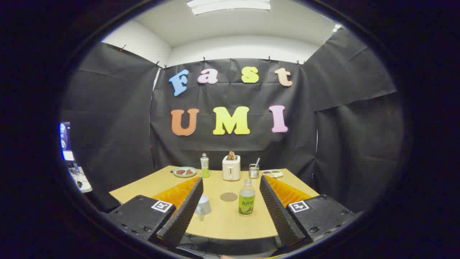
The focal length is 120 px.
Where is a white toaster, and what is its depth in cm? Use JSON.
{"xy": [230, 167], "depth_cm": 75.3}
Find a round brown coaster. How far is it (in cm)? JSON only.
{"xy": [229, 196], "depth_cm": 53.5}
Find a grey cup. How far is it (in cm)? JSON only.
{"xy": [203, 207], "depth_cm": 36.2}
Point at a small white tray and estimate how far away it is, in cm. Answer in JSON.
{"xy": [272, 173], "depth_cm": 81.4}
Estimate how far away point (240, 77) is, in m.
1.12
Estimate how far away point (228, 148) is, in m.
1.07
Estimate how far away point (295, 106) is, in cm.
104.1
